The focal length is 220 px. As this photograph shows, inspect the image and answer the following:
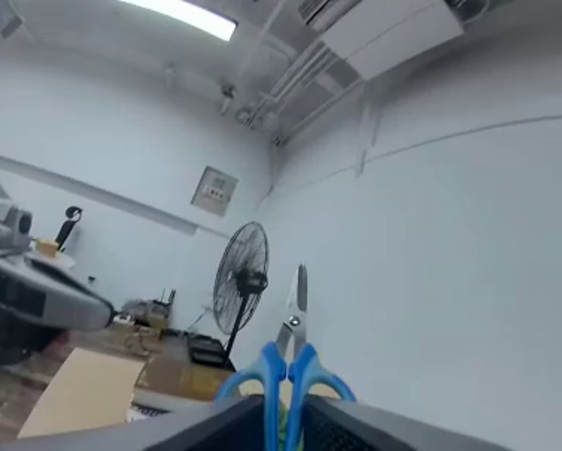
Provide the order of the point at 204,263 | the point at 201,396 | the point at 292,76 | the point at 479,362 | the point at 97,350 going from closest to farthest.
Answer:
the point at 201,396, the point at 479,362, the point at 97,350, the point at 292,76, the point at 204,263

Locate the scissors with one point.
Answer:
(289,350)

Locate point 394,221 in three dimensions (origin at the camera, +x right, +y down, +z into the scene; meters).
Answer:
(0.598, -0.039, 1.147)

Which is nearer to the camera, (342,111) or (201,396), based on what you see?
(201,396)

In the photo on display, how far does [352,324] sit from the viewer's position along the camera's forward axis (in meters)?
1.06

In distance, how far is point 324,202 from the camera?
181.1 cm

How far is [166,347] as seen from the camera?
78.47 inches

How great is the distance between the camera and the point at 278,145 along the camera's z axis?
126.11 inches

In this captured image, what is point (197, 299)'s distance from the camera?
2606 mm

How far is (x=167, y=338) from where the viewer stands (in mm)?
2226

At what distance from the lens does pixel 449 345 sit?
2.077 ft

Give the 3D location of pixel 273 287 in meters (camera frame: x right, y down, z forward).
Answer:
(-0.066, 0.535, 1.915)

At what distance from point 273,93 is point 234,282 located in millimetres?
2103

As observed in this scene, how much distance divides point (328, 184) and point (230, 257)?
3.217ft

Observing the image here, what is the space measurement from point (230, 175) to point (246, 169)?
23.4 centimetres

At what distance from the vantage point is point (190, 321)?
2530 millimetres

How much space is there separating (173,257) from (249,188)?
1.28 metres

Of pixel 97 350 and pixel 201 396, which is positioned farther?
pixel 97 350
